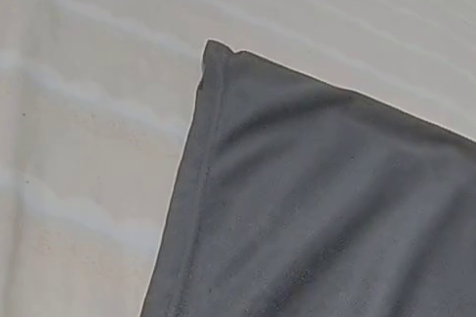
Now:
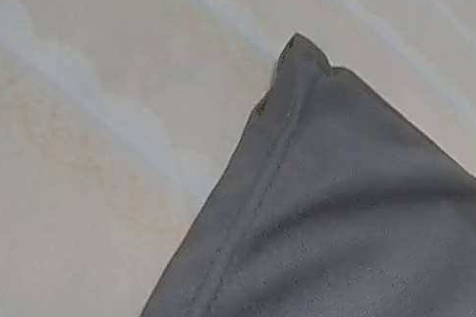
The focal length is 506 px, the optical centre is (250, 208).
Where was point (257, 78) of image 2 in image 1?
[193, 71]
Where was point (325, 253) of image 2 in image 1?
[260, 146]
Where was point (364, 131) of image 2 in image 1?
[265, 81]
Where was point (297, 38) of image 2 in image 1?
[209, 43]
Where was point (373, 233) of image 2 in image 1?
[286, 132]
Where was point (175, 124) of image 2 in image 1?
[157, 105]
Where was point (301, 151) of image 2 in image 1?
[231, 100]
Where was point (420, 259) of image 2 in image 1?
[321, 140]
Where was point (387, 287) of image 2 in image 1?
[303, 156]
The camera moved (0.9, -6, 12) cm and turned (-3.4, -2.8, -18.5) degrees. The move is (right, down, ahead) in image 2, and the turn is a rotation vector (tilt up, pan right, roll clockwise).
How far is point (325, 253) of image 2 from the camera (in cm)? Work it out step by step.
Same point in image 1: (260, 146)
Lens distortion: small
Corrected for the turn = (260, 146) rotated by (3.4, 2.8, 18.5) degrees = (309, 126)
Shift in y = 126 - 253 = -127 px
Pixels from centre = 126 - 208 = -82 px
Depth = (focal length * move down - pixels from centre * move ahead) / shift = (506 * (-6) - (-82) * 12) / (-127) = (-3036 - (-984)) / (-127) = -2052 / (-127) = 16.2 cm
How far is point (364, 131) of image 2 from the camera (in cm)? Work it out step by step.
Same point in image 1: (265, 81)
Lens distortion: small
Corrected for the turn = (265, 81) rotated by (3.4, 2.8, 18.5) degrees = (335, 64)
Shift in y = 64 - 131 = -67 px
Pixels from centre = 64 - 208 = -144 px
Depth = (focal length * move down - pixels from centre * move ahead) / shift = (506 * (-6) - (-144) * 12) / (-67) = (-3036 - (-1728)) / (-67) = -1308 / (-67) = 19.5 cm
